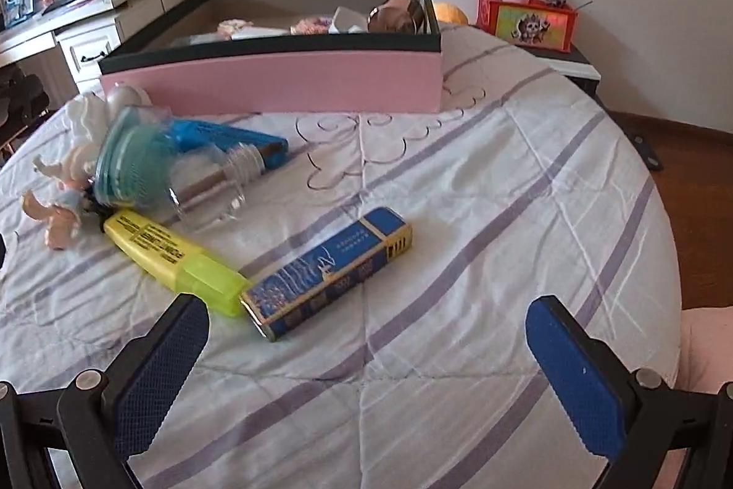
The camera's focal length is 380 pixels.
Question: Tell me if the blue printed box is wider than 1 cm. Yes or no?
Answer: Yes

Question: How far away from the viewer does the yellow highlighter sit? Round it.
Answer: 16 cm

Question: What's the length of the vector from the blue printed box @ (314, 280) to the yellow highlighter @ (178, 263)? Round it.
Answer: 6 cm

